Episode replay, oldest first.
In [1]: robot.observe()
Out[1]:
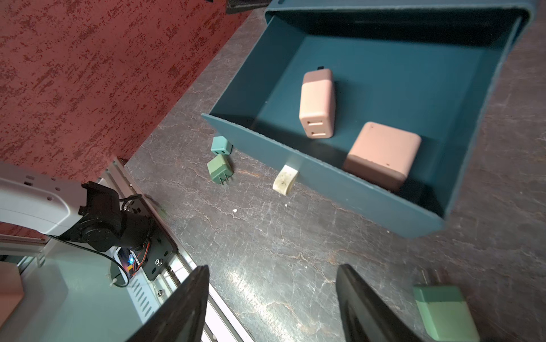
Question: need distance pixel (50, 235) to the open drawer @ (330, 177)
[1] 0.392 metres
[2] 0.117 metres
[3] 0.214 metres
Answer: 1

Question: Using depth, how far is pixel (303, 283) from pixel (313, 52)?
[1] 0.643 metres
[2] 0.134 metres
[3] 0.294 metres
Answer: 3

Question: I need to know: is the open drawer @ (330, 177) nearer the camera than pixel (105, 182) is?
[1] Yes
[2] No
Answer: 1

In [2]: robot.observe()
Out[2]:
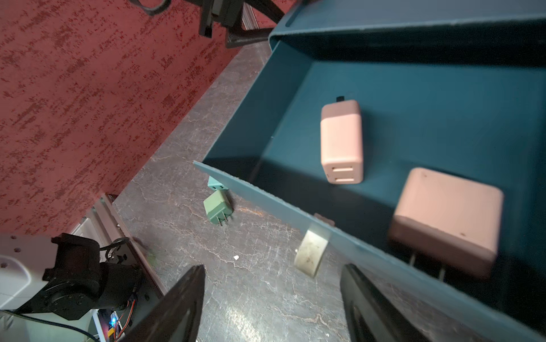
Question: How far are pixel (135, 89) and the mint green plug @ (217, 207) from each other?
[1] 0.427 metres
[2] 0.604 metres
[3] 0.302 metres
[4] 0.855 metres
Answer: 1

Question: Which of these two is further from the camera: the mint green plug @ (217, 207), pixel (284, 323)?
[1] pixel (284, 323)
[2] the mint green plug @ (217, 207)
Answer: 2

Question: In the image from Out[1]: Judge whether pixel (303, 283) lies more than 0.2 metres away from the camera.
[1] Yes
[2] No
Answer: 1

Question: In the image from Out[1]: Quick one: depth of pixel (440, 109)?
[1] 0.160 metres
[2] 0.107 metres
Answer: 1

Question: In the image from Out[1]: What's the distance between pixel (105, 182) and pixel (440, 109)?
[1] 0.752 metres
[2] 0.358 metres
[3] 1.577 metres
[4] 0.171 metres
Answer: 1

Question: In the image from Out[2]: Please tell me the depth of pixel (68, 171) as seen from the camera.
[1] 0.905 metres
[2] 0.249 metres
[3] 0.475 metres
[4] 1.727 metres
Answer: 3

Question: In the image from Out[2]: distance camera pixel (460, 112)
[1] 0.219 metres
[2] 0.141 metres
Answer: 2

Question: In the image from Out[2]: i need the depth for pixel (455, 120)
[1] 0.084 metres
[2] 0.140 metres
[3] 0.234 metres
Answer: 2

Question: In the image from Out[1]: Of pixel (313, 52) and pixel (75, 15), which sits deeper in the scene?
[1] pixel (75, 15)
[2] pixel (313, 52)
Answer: 1

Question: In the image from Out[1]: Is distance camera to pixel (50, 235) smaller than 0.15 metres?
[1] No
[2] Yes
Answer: 1

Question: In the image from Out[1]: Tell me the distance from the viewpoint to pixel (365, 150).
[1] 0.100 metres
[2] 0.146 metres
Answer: 2

